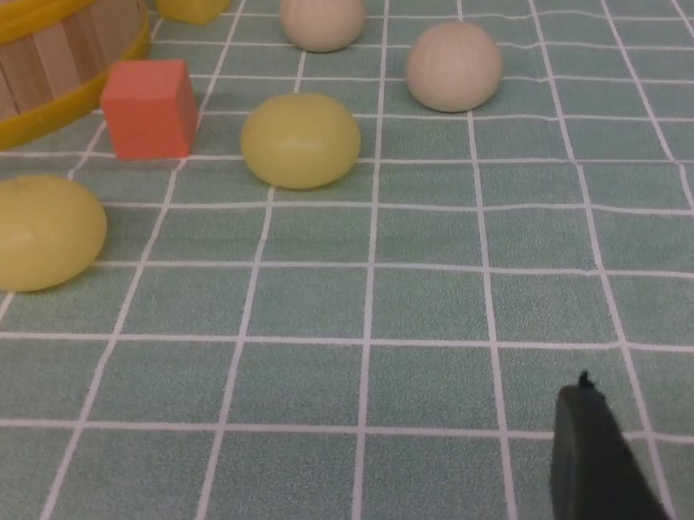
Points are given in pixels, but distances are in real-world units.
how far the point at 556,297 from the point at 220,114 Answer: 20.7 cm
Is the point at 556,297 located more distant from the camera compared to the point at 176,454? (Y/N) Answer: Y
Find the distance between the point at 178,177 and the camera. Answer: 35.9 cm
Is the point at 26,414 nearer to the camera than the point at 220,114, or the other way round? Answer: the point at 26,414
